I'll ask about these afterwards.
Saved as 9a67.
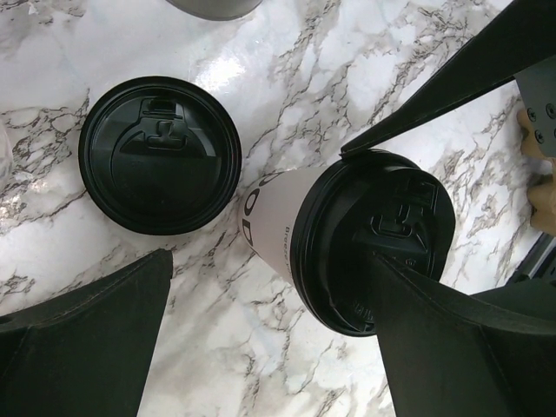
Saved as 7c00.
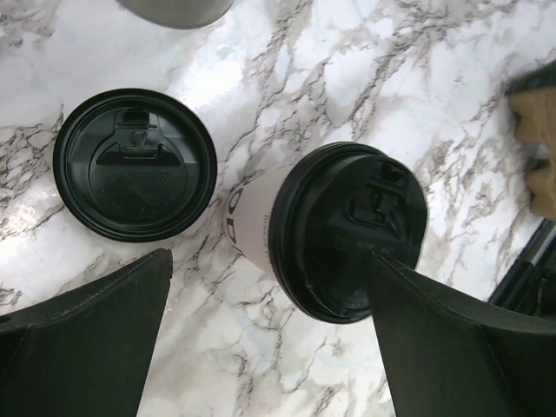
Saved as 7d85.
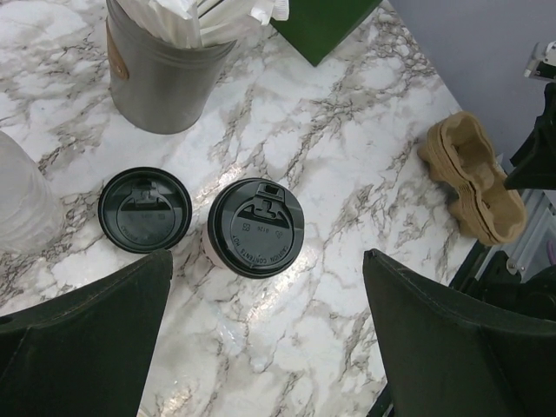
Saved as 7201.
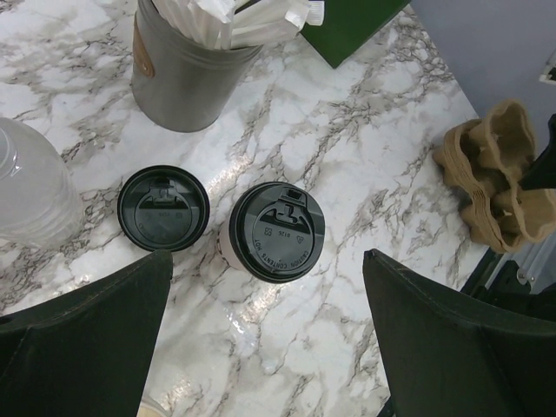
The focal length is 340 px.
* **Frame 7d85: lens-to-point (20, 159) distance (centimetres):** 19
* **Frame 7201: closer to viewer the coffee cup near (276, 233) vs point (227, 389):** coffee cup near (276, 233)
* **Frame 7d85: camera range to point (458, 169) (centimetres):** 51
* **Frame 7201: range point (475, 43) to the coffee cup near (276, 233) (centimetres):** 59
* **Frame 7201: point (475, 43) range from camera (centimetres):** 61
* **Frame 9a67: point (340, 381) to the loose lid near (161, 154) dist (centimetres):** 26
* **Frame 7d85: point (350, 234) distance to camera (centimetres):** 48
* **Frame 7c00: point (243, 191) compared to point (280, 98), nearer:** point (243, 191)
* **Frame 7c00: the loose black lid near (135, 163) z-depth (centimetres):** 21
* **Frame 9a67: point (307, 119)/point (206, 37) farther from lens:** point (307, 119)
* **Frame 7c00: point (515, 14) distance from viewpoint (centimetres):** 42
